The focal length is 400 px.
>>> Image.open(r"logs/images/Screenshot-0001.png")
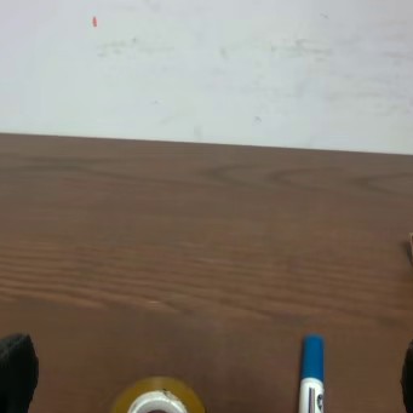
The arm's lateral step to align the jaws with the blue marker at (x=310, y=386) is 6 cm right.
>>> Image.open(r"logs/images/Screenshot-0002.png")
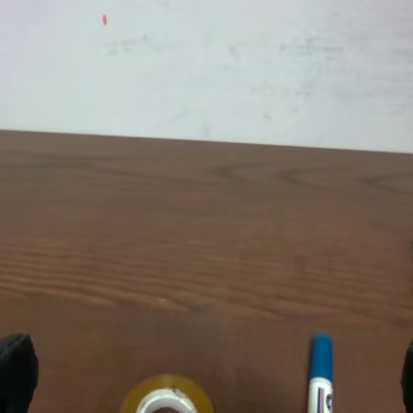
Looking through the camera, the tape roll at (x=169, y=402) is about 24 cm away.
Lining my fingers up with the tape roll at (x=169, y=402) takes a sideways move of 3 cm left.
